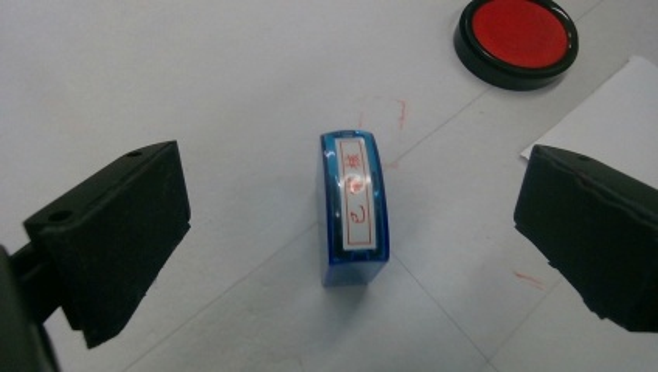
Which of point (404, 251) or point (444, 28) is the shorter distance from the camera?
Point (404, 251)
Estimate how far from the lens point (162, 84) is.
About 19.1cm
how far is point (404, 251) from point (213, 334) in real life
About 9.1cm
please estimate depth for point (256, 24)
About 21.1cm
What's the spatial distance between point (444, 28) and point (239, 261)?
About 18.6cm
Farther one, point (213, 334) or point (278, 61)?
Point (278, 61)
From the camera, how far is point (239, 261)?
About 15.3cm
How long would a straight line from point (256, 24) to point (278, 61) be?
About 3.4cm
